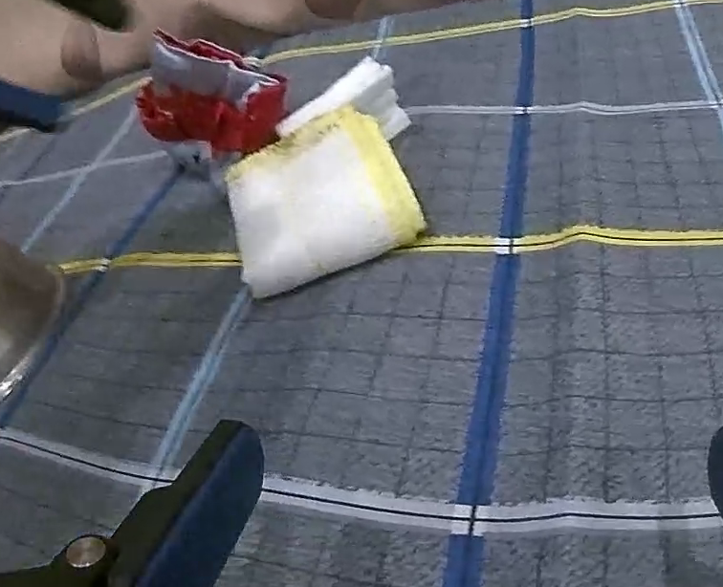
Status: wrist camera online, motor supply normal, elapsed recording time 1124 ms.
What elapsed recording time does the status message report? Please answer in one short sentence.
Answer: The reported elapsed recording time is 1124 ms.
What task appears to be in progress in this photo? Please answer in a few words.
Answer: Possibly handling or tidying folded cloth.
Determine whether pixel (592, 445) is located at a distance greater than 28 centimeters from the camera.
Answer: No.
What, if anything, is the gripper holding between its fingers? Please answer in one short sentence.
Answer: The gripper is not holding anything.
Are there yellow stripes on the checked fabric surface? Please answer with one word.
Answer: Yes
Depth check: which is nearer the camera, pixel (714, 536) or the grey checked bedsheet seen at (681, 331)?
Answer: Measured from the camera, the closer of pixel (714, 536) and the grey checked bedsheet seen at (681, 331) is pixel (714, 536).
